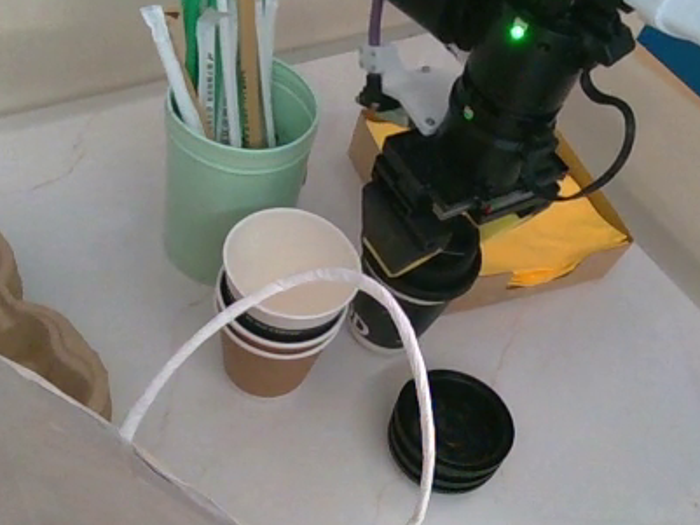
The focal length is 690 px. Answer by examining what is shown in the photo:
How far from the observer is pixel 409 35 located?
2.894ft

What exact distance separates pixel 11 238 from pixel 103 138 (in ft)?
0.440

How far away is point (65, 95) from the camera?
0.682 m

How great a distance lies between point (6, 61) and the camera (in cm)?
62.3

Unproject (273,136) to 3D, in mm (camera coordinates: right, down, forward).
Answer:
(-59, -96, 542)

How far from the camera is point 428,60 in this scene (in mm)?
839

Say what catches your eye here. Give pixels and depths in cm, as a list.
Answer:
- table [641,402]: 59.9 cm

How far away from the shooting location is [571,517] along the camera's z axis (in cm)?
51.5

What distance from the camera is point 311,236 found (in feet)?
1.525

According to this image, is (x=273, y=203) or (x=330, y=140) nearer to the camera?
(x=273, y=203)

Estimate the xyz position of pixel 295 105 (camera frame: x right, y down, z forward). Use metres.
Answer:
(-0.040, -0.118, 0.530)

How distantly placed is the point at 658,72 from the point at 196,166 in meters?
0.511

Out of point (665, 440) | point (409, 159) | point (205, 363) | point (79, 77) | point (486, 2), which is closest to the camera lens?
point (486, 2)

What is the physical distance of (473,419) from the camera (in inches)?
20.05

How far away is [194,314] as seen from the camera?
552 mm

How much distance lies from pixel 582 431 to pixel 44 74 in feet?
1.896

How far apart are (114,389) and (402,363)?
22.4 centimetres

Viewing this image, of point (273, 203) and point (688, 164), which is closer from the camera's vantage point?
point (273, 203)
